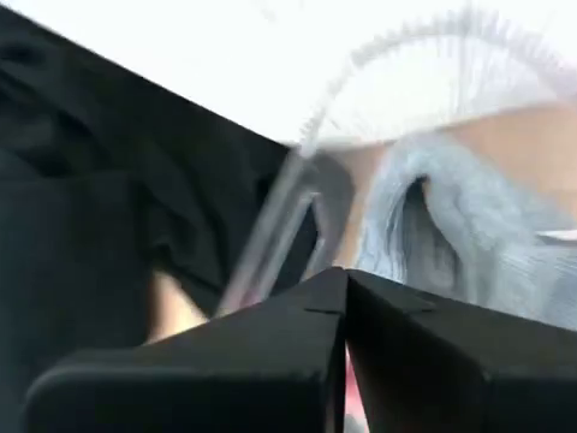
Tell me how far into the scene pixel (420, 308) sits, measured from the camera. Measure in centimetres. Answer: Around 6 centimetres.
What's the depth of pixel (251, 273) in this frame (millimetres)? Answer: Around 203 millimetres.
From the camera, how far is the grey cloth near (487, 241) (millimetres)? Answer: Around 165 millimetres.
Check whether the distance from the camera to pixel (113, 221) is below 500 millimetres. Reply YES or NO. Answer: YES.
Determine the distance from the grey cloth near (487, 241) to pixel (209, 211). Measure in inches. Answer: Around 6 inches.
